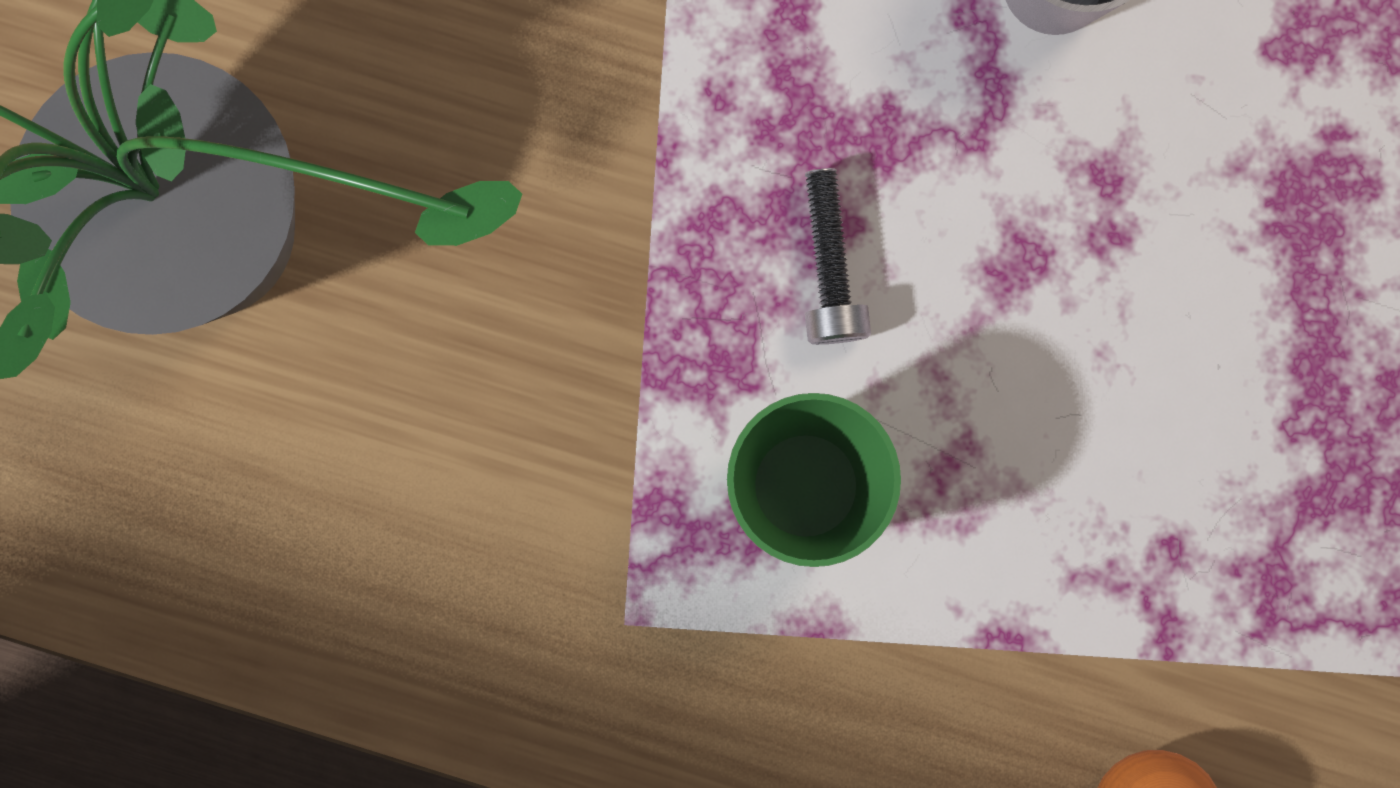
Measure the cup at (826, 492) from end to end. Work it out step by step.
True size ≈ 7.7 cm
Opposite edges: (752, 418), (874, 540)
Size in pixels = √((874 − 752)² + (540 − 418)²) = 173 px
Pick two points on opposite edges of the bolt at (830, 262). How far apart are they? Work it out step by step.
True size ≈ 8.4 cm
Opposite edges: (820, 169), (840, 342)
Size in pixels = √((840 − 820)² + (342 − 169)²) = 174 px
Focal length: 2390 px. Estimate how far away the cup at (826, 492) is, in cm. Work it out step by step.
Depth = focal length × true size ÷ size in pixels = 2390 × 7.7 ÷ 173 = 106.4 cm
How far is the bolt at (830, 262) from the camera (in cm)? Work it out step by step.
Depth = focal length × true size ÷ size in pixels = 2390 × 8.4 ÷ 174 = 115.4 cm
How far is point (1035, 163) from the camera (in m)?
1.16
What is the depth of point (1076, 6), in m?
1.07
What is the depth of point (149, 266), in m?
1.04
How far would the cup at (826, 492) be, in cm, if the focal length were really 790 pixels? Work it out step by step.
Depth = focal length × true size ÷ size in pixels = 790 × 7.7 ÷ 173 = 35.2 cm
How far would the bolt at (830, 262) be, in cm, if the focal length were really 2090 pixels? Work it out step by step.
Depth = focal length × true size ÷ size in pixels = 2090 × 8.4 ÷ 174 = 100.9 cm
